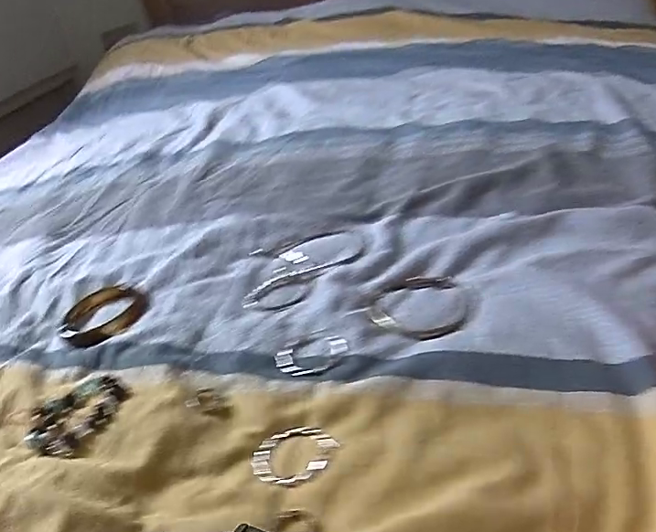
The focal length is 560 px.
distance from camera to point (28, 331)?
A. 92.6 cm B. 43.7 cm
B
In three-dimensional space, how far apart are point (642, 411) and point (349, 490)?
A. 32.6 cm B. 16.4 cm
B
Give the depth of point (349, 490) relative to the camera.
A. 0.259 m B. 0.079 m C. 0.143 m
A
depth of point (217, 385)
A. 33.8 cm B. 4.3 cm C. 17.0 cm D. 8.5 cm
A
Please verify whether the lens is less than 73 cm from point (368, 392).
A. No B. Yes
B
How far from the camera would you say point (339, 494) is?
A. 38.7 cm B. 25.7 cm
B
